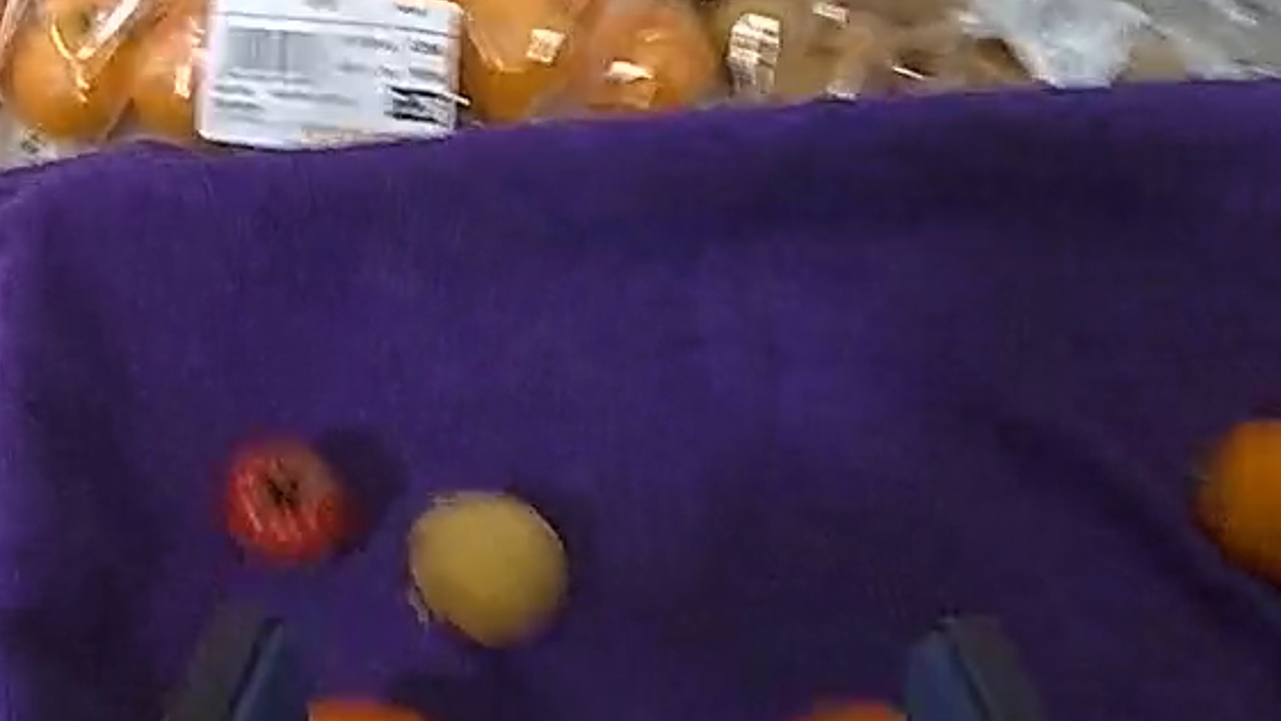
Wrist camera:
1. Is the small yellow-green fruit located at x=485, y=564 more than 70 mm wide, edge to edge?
no
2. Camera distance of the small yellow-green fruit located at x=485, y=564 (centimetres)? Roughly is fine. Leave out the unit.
24
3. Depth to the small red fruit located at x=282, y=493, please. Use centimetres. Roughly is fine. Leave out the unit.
24
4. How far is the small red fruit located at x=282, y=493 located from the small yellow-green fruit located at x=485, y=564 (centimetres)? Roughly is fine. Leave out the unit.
4
